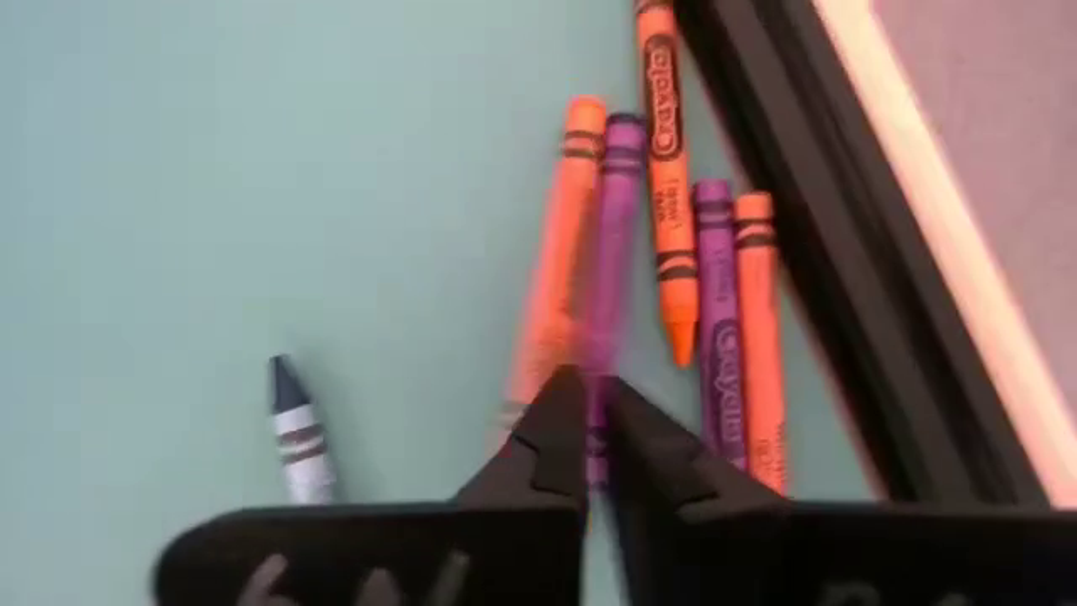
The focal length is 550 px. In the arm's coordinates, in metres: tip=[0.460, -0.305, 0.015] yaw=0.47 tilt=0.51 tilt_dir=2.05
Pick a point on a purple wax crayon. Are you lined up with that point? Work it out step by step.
Purple wax crayon: pixel (611, 253)
Where the gripper would land: (592, 400)
Offset right in the picture ~ 0.003 m
Offset up in the picture ~ 0.028 m
Picture right, in the arm's axes = (cos(yaw), sin(yaw)) = (cos(0.47), sin(0.47)) = (0.892, 0.453)
Picture up, in the arm's axes = (-sin(yaw), cos(yaw)) = (-0.453, 0.892)
Move = offset right * picture right + offset up * picture up = 0.003 * (0.892, 0.453) + 0.028 * (-0.453, 0.892) = (-0.010, 0.026) m
New position = tip + move = (0.460, -0.305) + (-0.010, 0.026) = (0.450, -0.279) m
Length of the move = sqrt((-0.010)**2 + 0.026**2) = 0.028 m
Lined up (within 0.02 m)? 0.028 >= 0.02, so no
